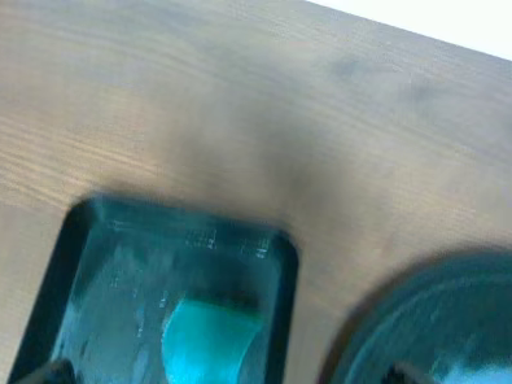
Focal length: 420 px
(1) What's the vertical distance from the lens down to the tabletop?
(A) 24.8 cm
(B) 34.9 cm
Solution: B
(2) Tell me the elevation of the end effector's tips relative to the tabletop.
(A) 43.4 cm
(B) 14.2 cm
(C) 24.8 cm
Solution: C
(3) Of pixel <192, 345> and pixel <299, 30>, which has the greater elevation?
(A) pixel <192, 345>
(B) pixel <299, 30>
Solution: A
